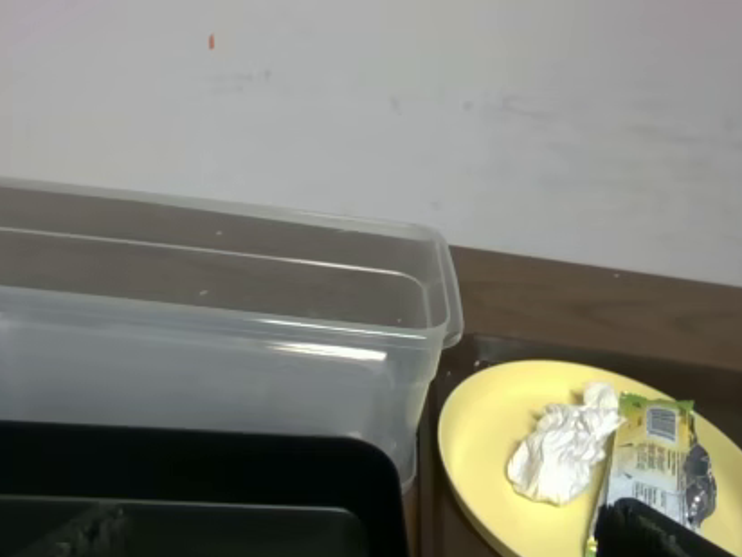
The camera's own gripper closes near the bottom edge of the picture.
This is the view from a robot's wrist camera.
Figure out whether the yellow plate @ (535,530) lies left or right of the hand. -> Right
If the end effector travels 0.3 meters straight along where it's pointed, does it stop short of the yellow plate? Answer yes or no. -> No
